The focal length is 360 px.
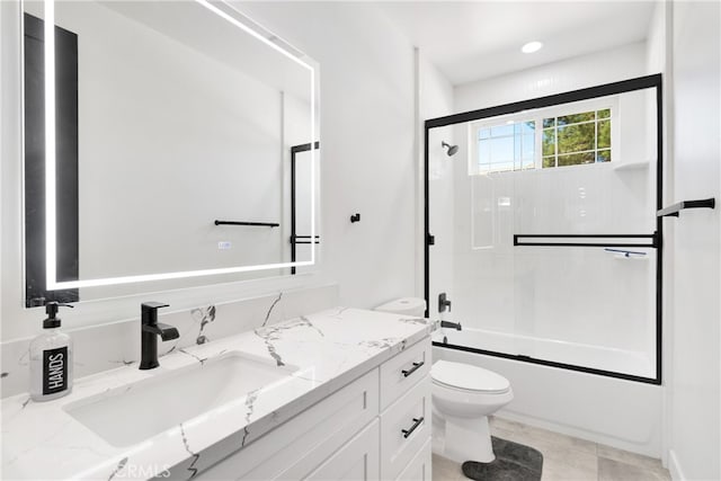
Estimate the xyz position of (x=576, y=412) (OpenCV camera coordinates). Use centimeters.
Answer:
(128, 102, 210)

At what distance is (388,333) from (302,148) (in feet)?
2.94

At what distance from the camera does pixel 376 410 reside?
1.03 meters

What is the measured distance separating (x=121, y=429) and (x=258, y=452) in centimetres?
35

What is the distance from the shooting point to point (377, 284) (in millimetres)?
2143

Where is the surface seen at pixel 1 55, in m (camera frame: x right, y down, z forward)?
(-0.78, -0.40, 0.77)

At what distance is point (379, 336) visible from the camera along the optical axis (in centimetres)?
118

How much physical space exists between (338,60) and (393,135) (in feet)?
2.19

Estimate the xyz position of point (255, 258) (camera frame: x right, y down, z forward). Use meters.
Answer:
(-0.41, 0.07, 1.39)

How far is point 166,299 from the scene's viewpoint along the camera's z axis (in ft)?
3.47

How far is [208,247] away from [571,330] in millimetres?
2648

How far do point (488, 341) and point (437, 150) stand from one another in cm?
156

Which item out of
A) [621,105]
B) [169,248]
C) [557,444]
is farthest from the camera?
[621,105]

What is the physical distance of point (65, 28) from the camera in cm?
88

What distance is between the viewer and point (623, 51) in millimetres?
2674

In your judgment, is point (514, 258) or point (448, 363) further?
point (514, 258)

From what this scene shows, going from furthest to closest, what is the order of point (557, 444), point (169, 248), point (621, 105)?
point (621, 105) → point (557, 444) → point (169, 248)

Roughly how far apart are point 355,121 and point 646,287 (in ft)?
7.39

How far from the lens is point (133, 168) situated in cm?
101

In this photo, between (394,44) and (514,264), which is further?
(514,264)

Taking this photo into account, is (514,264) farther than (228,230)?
Yes

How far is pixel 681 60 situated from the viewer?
1612mm

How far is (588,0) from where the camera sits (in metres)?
2.14
